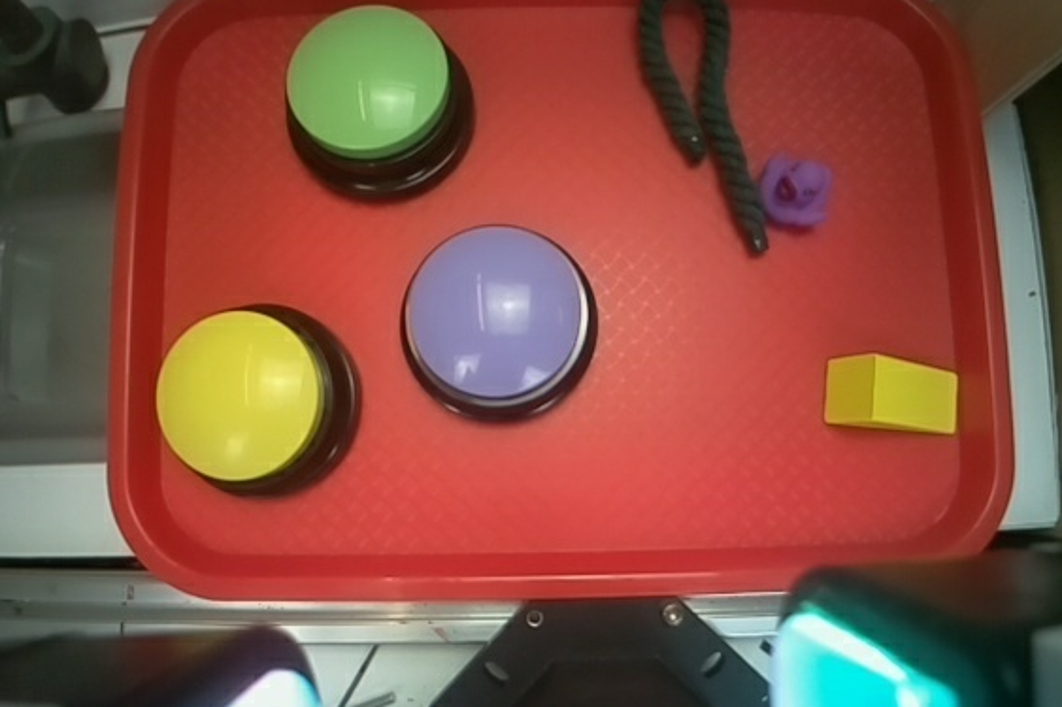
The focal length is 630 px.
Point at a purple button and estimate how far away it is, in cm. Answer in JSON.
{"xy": [497, 315], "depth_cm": 25.8}
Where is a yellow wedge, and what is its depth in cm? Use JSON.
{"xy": [891, 393], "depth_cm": 27.2}
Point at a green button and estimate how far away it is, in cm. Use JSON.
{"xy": [370, 85], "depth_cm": 25.9}
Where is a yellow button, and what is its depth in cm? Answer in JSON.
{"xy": [244, 393], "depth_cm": 24.8}
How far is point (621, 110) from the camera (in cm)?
29.9
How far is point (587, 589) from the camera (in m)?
0.275
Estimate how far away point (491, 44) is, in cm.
29.9
